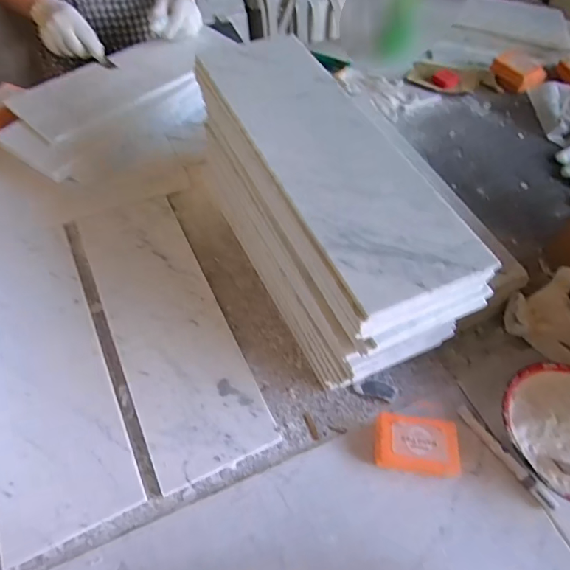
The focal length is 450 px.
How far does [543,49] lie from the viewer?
1.16 meters

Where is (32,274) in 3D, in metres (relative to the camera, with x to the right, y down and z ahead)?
(-0.384, -0.016, 0.677)

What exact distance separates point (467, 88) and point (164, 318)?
91.1 centimetres

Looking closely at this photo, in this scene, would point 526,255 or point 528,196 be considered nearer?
point 526,255

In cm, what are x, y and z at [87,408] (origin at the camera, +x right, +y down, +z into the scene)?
(-24.8, 15.5, 56.1)

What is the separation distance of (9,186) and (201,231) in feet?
1.10

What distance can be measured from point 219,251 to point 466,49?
951mm

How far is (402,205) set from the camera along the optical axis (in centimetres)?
47.0

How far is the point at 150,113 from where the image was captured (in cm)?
83.8

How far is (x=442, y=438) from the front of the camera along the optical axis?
0.54m

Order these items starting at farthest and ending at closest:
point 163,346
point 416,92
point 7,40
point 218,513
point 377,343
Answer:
point 7,40, point 416,92, point 163,346, point 218,513, point 377,343

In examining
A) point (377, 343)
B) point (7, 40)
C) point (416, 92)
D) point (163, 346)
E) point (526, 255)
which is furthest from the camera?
point (7, 40)

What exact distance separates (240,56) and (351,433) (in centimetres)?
52.4

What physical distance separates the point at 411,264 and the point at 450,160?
1.898 feet

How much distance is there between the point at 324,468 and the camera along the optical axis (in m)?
0.55

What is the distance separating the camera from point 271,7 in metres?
1.85

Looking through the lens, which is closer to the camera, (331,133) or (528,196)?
(331,133)

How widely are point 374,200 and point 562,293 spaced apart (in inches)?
14.35

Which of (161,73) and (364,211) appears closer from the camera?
(364,211)

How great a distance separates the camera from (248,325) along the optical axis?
650 mm

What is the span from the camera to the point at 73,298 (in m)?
0.65

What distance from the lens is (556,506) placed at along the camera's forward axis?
20.55 inches

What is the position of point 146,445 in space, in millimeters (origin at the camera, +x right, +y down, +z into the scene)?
(-167, 194, 542)
